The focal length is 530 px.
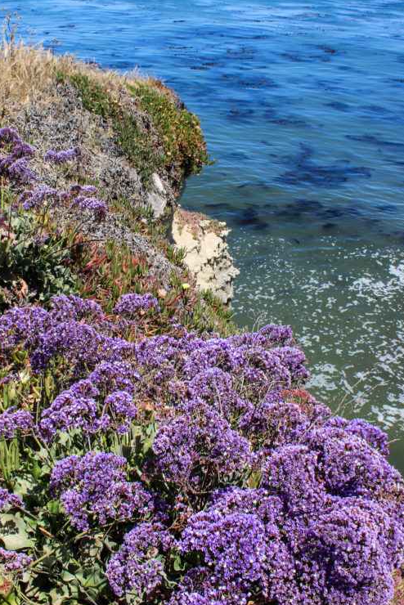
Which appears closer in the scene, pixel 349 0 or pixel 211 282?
pixel 211 282

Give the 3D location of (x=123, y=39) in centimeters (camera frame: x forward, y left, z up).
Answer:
(3146, 483, 1625)

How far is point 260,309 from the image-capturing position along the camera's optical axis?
33.0 ft

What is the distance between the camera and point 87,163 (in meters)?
7.43

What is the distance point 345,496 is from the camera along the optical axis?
2.53 meters

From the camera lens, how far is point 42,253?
4613mm

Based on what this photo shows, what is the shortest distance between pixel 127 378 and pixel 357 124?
20714 millimetres

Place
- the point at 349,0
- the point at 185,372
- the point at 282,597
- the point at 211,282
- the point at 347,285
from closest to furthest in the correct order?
the point at 282,597 → the point at 185,372 → the point at 211,282 → the point at 347,285 → the point at 349,0

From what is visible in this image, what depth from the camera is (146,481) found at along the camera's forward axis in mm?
2567

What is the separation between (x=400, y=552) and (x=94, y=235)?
4107 millimetres

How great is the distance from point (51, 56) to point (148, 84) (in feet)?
7.19

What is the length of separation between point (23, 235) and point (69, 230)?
730 millimetres

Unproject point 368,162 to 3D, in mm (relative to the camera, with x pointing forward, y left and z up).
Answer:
(17657, -5615, 4740)

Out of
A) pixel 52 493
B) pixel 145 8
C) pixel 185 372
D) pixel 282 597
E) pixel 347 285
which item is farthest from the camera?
pixel 145 8

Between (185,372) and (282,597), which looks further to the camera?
(185,372)

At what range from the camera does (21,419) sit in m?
2.69

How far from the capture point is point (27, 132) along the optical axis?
7424mm

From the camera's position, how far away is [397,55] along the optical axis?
106 feet

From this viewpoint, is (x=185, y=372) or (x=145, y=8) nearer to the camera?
(x=185, y=372)

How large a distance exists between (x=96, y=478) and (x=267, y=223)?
1164 centimetres

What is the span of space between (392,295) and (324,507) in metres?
8.95

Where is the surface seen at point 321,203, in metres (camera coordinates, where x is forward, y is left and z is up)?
(14.66, -3.34, 2.76)

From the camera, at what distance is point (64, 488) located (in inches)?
97.3
